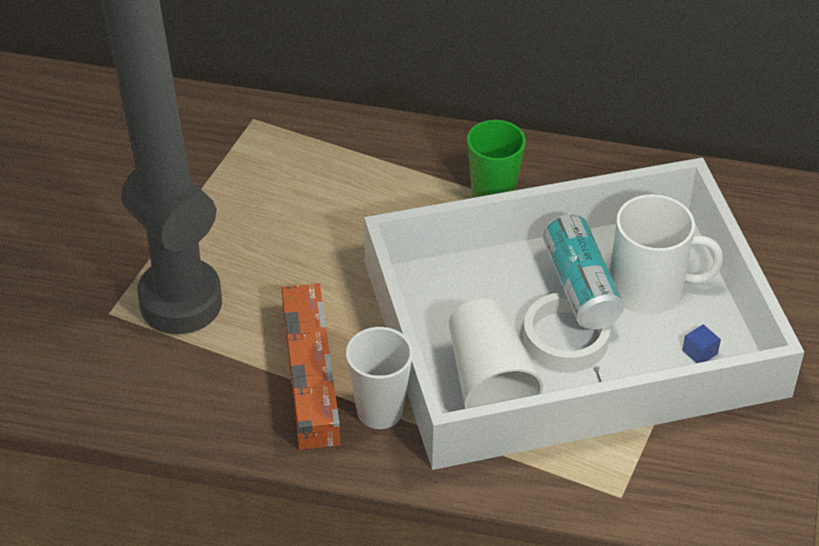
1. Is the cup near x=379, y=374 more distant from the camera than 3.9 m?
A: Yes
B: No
B
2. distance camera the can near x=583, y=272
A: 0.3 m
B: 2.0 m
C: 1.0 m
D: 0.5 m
B
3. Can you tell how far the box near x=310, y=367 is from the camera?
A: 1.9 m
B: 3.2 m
A
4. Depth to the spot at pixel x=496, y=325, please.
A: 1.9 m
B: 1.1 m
A
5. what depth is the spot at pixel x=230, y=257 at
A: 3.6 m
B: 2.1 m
B
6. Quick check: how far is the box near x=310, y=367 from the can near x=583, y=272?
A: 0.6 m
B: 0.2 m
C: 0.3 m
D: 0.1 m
C
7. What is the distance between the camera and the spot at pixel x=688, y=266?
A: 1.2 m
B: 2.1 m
B
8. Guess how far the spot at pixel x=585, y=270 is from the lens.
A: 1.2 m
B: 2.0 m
B
